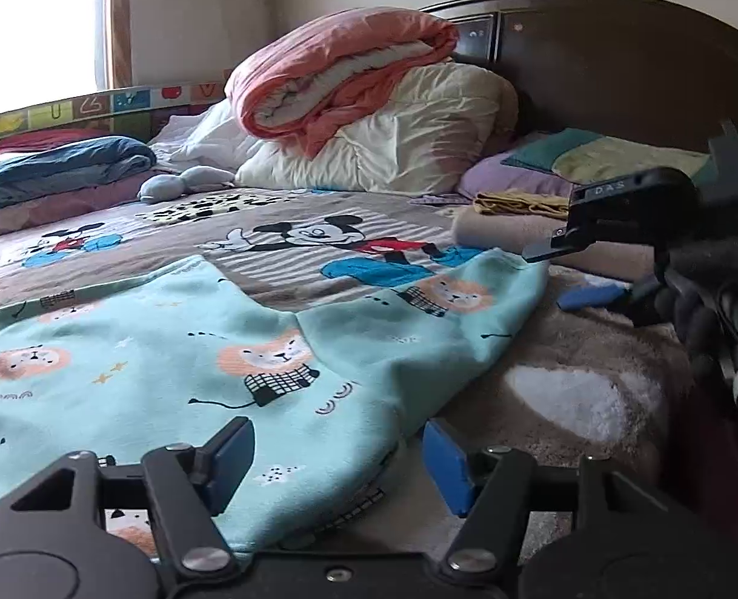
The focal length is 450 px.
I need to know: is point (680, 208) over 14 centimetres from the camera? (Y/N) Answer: Y
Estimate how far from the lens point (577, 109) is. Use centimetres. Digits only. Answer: 93.3
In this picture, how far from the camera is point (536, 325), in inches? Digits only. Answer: 13.0
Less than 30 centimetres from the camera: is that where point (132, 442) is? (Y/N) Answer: Y
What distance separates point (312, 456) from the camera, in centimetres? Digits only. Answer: 18.6
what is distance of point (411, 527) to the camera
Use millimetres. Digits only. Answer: 165
